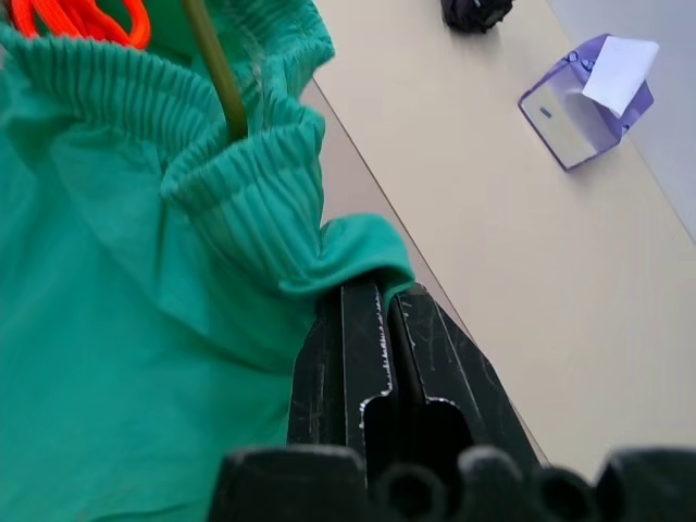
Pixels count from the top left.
### depth check: the spot at pixel (608, 244) beyond the spot at pixel (339, 346)?
yes

### Is the camera more than 37 cm away from the spot at pixel (668, 177)?
yes

### Tell me the distance between the spot at pixel (678, 176) and the spot at pixel (514, 115). No need to be exact.
~22 cm

### If I'm looking through this camera, how far away is the spot at pixel (29, 323)? No need to be exact.
~13 cm

### Estimate the real-world distance between the spot at pixel (339, 346) and the spot at pixel (608, 244). No need to be exact.
~50 cm

### What's the camera's distance to the spot at pixel (514, 115)? No need to be exact.
~46 cm

### Out of the spot at pixel (624, 41) and the spot at pixel (678, 176), which one is the farther away?
the spot at pixel (678, 176)

### Say how far the spot at pixel (624, 41) is from the spot at pixel (29, 323). No need to be exact.
~53 cm

